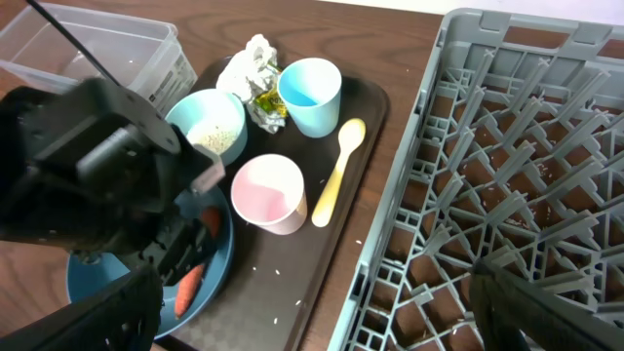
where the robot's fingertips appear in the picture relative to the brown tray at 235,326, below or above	above
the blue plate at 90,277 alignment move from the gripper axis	26.4cm left, 19.8cm down
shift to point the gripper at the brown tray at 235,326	8.3cm left, 22.8cm down
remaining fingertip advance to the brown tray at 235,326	17.6cm
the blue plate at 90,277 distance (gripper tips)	39.4cm
